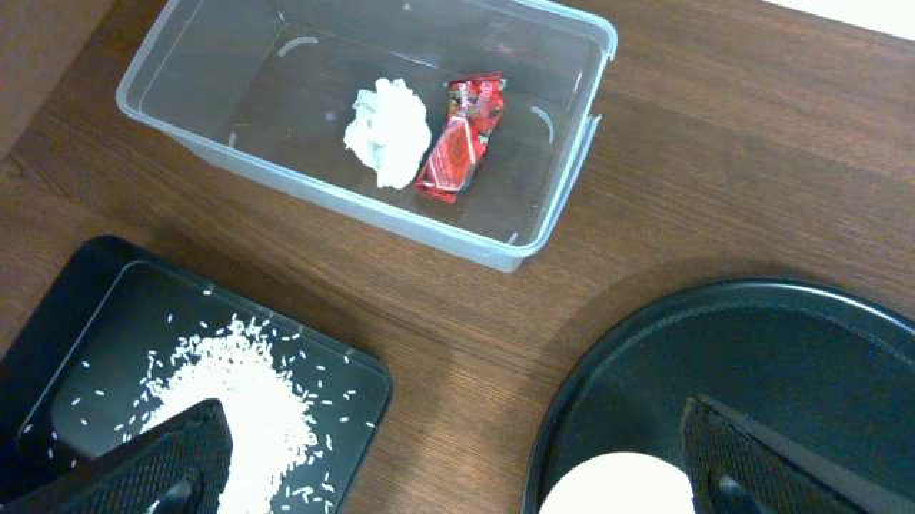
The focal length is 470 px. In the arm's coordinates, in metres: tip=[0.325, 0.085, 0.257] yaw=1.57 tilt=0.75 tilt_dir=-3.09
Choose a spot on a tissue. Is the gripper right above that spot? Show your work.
Tissue: pixel (389, 134)
Going straight down, the gripper lands at: (470, 406)
Gap right in the picture ≈ -0.064 m
Gap up in the picture ≈ 0.207 m
Picture right, in the arm's axes = (cos(yaw), sin(yaw)) = (cos(1.57), sin(1.57)) = (0.001, 1.000)
Picture up, in the arm's axes = (-sin(yaw), cos(yaw)) = (-1.000, 0.001)
Move = gap right * picture right + gap up * picture up = -0.064 * (0.001, 1.000) + 0.207 * (-1.000, 0.001) = (-0.207, -0.064) m
New position = tip + move = (0.325, 0.085) + (-0.207, -0.064) = (0.118, 0.021) m
Length of the move = sqrt((-0.207)^2 + (-0.064)^2) = 0.217 m
Lined up (within 0.02 m)? 0.217 >= 0.02, so no
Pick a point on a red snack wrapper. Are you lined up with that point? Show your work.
Red snack wrapper: pixel (475, 92)
Going straight down, the gripper lands at: (470, 406)
Gap right in the picture ≈ 0.004 m
Gap up in the picture ≈ 0.255 m
Picture right, in the arm's axes = (cos(yaw), sin(yaw)) = (cos(1.57), sin(1.57)) = (0.001, 1.000)
Picture up, in the arm's axes = (-sin(yaw), cos(yaw)) = (-1.000, 0.001)
Move = gap right * picture right + gap up * picture up = 0.004 * (0.001, 1.000) + 0.255 * (-1.000, 0.001) = (-0.255, 0.004) m
New position = tip + move = (0.325, 0.085) + (-0.255, 0.004) = (0.070, 0.089) m
Length of the move = sqrt((-0.255)^2 + 0.004^2) = 0.255 m
Lined up (within 0.02 m)? 0.255 >= 0.02, so no
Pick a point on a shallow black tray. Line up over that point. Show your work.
Shallow black tray: pixel (782, 347)
Going straight down, the gripper lands at: (470, 406)
Gap right in the picture ≈ 0.239 m
Gap up in the picture ≈ 0.044 m
Picture right, in the arm's axes = (cos(yaw), sin(yaw)) = (cos(1.57), sin(1.57)) = (0.001, 1.000)
Picture up, in the arm's axes = (-sin(yaw), cos(yaw)) = (-1.000, 0.001)
Move = gap right * picture right + gap up * picture up = 0.239 * (0.001, 1.000) + 0.044 * (-1.000, 0.001) = (-0.044, 0.239) m
New position = tip + move = (0.325, 0.085) + (-0.044, 0.239) = (0.281, 0.324) m
Length of the move = sqrt((-0.044)^2 + 0.239^2) = 0.243 m
Already lined up (within 0.02 m)? 0.243 >= 0.02, so no
